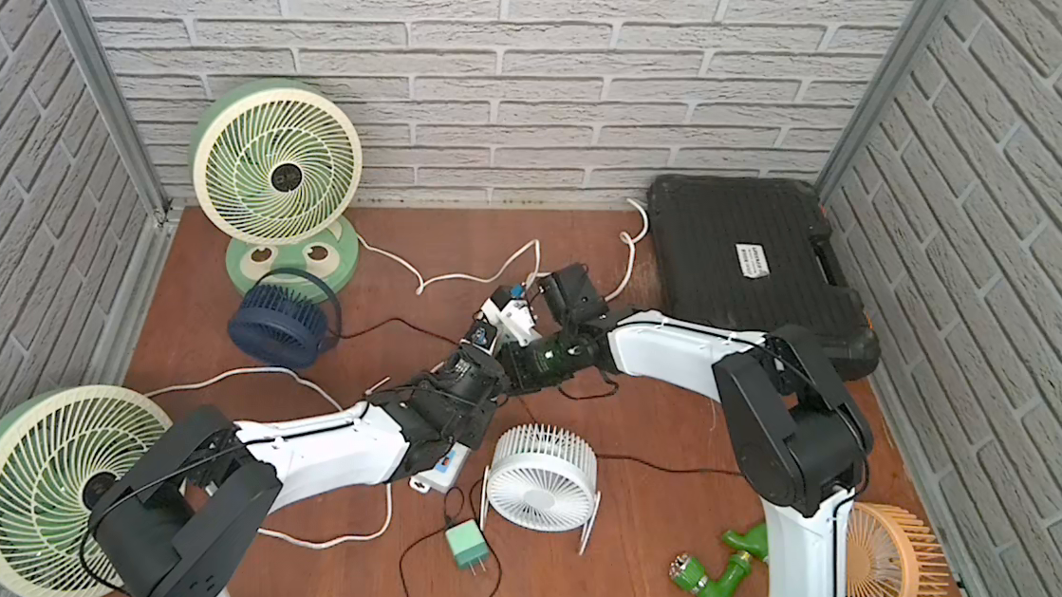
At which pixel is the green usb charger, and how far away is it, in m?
(467, 534), 0.850 m
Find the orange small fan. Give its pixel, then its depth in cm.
(899, 573), 71.7 cm
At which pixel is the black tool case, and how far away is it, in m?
(749, 253), 1.066 m
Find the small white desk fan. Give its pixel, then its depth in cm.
(543, 476), 78.7 cm
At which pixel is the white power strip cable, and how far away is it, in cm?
(628, 240), 112.8 cm
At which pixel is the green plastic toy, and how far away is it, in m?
(751, 545), 0.848 m
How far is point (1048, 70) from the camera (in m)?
0.777
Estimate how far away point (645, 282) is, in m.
1.130
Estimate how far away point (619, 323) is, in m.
0.750
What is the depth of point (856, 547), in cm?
77.3
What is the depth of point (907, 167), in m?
1.023
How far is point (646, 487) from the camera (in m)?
0.910
